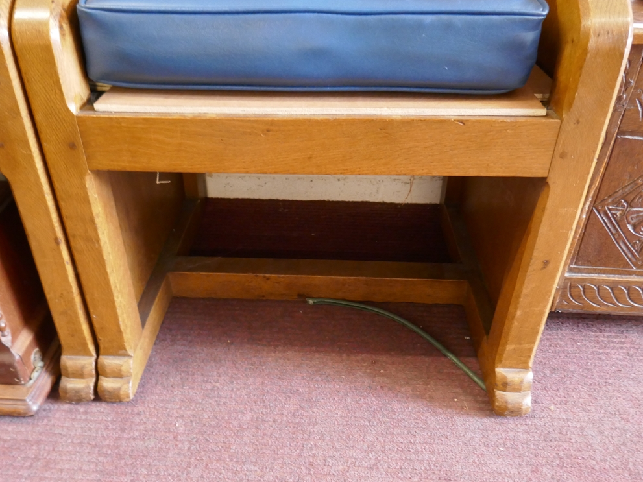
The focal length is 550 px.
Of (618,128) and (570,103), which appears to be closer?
(570,103)

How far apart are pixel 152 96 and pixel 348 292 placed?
22.4 inches

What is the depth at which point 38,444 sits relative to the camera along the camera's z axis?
32.7 inches

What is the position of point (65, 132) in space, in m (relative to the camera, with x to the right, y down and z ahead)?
(-0.32, -0.14, 0.68)

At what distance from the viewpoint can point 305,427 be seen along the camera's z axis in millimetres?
864

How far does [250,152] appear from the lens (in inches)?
27.4

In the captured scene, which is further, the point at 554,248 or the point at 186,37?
the point at 554,248

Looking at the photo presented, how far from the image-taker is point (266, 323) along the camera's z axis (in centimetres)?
107

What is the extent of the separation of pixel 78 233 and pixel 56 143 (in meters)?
0.13

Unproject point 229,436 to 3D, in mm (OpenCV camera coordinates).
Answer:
(-144, 305, 846)

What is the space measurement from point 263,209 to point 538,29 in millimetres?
910

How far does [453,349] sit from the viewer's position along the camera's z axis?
1015 millimetres

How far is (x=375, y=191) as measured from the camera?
147 centimetres

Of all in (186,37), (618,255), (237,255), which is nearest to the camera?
(186,37)

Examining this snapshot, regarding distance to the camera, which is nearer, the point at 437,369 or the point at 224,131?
the point at 224,131

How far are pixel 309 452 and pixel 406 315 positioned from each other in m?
0.37

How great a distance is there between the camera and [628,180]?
87 centimetres

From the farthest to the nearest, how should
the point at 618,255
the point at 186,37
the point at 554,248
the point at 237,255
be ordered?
1. the point at 237,255
2. the point at 618,255
3. the point at 554,248
4. the point at 186,37

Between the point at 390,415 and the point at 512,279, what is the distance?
0.29 metres

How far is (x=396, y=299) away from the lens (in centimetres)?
111

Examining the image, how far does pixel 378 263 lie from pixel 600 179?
43 centimetres

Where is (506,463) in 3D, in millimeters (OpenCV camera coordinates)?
(276, 333, 820)

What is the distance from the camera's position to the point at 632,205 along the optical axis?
89 cm
